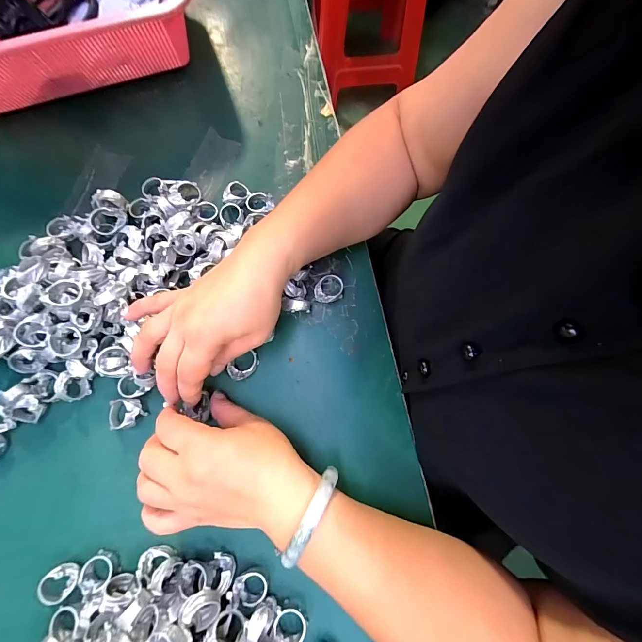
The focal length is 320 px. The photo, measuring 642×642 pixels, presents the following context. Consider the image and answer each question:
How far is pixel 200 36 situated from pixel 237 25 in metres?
0.050

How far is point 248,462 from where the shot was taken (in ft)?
0.729

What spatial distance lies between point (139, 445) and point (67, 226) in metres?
0.231

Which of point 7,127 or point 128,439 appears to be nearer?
point 128,439

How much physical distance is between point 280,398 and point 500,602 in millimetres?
207

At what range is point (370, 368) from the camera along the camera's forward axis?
1.006 feet

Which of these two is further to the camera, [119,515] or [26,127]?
[26,127]

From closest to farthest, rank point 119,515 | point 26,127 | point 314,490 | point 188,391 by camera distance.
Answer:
point 314,490 < point 188,391 < point 119,515 < point 26,127

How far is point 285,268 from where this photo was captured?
24.9cm

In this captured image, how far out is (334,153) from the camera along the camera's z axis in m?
0.294

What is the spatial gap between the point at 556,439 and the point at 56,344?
0.373 metres

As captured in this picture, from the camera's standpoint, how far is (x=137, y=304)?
0.891 ft

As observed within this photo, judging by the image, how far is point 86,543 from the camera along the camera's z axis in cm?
28.1

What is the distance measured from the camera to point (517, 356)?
0.575ft

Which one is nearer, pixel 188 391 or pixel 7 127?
pixel 188 391

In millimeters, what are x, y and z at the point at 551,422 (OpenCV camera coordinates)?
(121, 53, 170)

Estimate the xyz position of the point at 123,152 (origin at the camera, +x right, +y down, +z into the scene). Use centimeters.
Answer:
(-22.0, -18.9, 35.7)

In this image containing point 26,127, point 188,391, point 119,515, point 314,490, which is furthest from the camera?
point 26,127

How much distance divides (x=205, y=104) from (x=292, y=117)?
105 mm

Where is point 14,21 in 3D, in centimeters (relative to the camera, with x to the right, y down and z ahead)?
(-33.5, -32.9, 34.6)

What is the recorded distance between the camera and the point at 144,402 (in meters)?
0.297

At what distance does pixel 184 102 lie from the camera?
370 mm

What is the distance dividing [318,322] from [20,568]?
0.323 m
